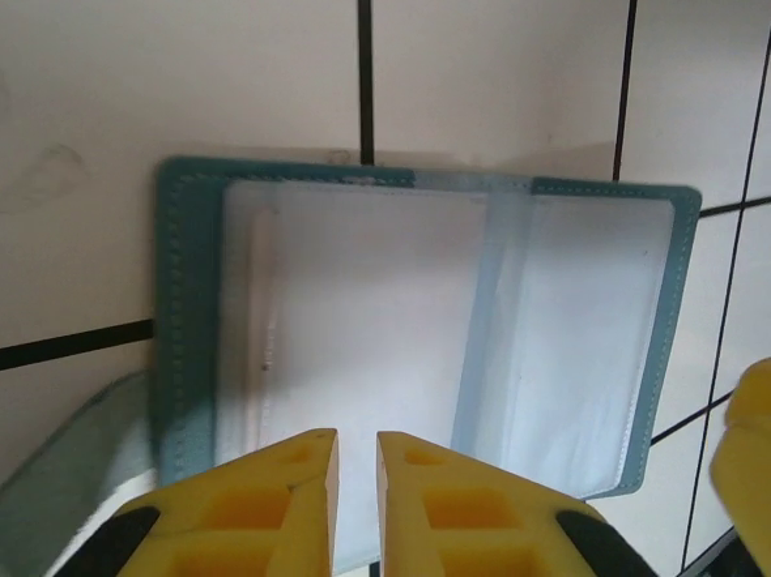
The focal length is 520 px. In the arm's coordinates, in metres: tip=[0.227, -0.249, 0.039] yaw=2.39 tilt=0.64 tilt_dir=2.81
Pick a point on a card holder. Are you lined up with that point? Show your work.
Card holder: pixel (481, 315)
Going straight down, the gripper lands at: (292, 399)
Gap right in the image: about 0.056 m
Gap up in the image: about 0.011 m
Image right, in the arm's axes = (cos(yaw), sin(yaw)) = (cos(2.39), sin(2.39)) = (-0.731, 0.683)
Image up, in the arm's axes = (-sin(yaw), cos(yaw)) = (-0.683, -0.731)
Move = gap right * image right + gap up * image up = 0.056 * (-0.731, 0.683) + 0.011 * (-0.683, -0.731) = (-0.048, 0.030) m
Target = tip + move = (0.227, -0.249) + (-0.048, 0.030) = (0.179, -0.219) m
Length of the move = sqrt((-0.048)^2 + 0.030^2) = 0.057 m
Lined up (within 0.02 m)? 0.057 >= 0.02, so no
